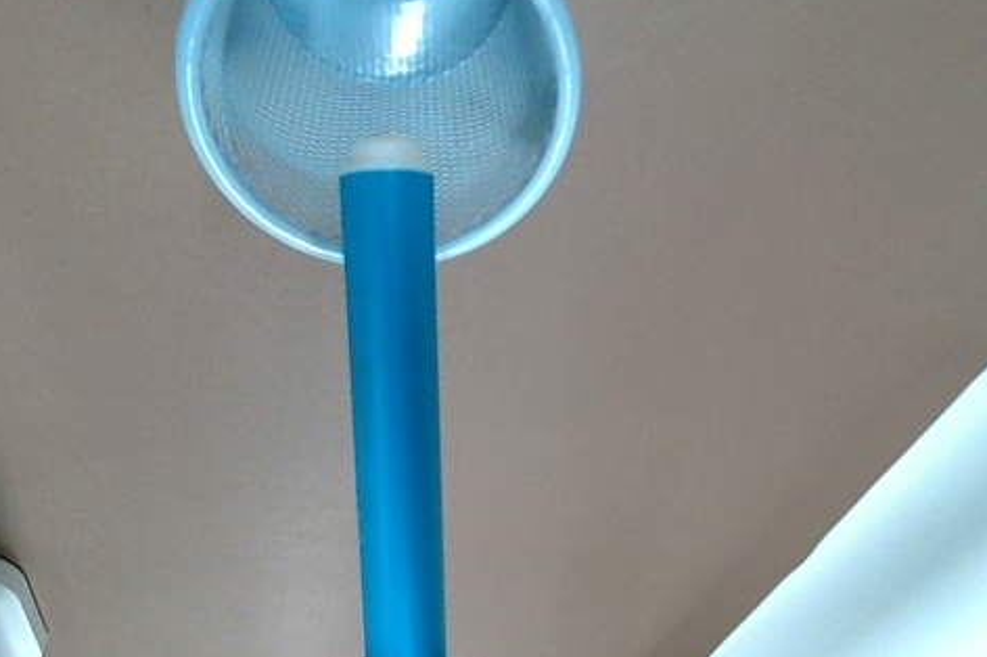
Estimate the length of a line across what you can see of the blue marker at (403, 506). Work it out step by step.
Actual size ≈ 1.4 cm
Edge pixels: (358, 508), (439, 506)
Size in the image = √((439 - 358)² + (508 - 506)²) = 81 px
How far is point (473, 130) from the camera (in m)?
0.230
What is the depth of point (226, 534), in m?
0.453
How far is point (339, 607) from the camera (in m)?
0.518
